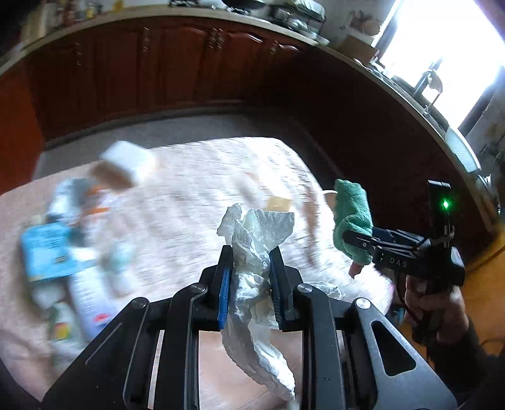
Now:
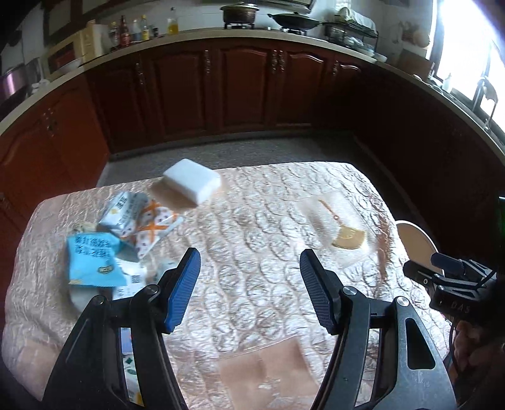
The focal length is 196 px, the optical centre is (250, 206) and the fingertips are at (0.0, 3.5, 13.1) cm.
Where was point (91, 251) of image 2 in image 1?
[45, 243]
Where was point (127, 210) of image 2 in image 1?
[72, 197]
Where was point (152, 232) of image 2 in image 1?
[95, 215]
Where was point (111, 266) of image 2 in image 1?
[66, 254]
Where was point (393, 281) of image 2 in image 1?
[322, 243]
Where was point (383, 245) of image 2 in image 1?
[310, 211]
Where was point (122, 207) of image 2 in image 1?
[66, 195]
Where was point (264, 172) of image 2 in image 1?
[195, 149]
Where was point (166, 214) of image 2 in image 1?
[108, 196]
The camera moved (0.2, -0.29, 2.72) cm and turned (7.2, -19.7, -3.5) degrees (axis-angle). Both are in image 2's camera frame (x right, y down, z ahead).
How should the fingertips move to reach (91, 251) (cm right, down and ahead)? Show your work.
Same point in image 1: (45, 243)
Lens distortion: too large to triangulate
Estimated depth: about 18.2 cm
Right of the camera: about -20.1 cm
Down from the camera: about 5.6 cm
From the fingertips = (right, down, depth) - fingertips = (-20.1, 5.6, 18.2) - (0.0, 3.5, 13.1) = (-20.1, 2.1, 5.1) cm
Between the fingers? no
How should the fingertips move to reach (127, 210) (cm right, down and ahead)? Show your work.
Same point in image 1: (72, 197)
Lens distortion: too large to triangulate
Estimated depth: about 27.9 cm
Right of the camera: about -20.3 cm
Down from the camera: about 0.6 cm
From the fingertips = (right, down, depth) - fingertips = (-20.3, 0.6, 27.9) - (0.0, 3.5, 13.1) = (-20.3, -2.9, 14.8) cm
Between the fingers? no
